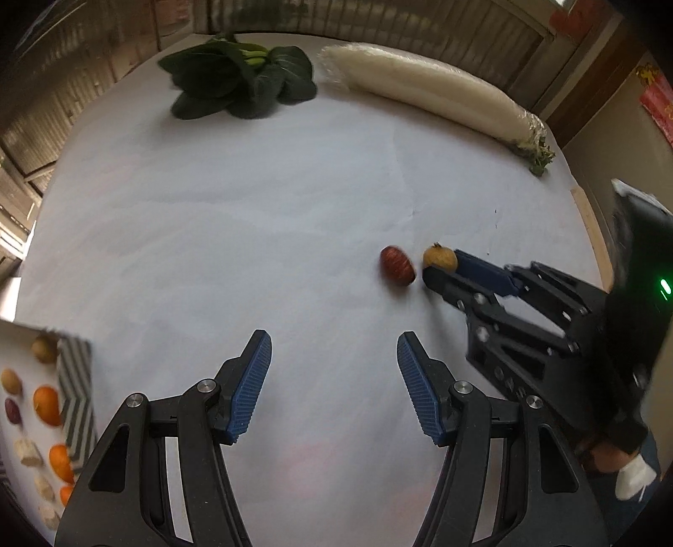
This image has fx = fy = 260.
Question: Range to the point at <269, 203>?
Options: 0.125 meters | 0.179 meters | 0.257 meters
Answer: 0.179 meters

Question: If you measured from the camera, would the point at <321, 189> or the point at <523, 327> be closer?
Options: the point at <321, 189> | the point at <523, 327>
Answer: the point at <523, 327>

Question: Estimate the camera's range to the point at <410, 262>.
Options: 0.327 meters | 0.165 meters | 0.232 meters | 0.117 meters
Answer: 0.165 meters

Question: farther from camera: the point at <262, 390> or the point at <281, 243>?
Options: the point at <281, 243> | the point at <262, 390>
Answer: the point at <281, 243>

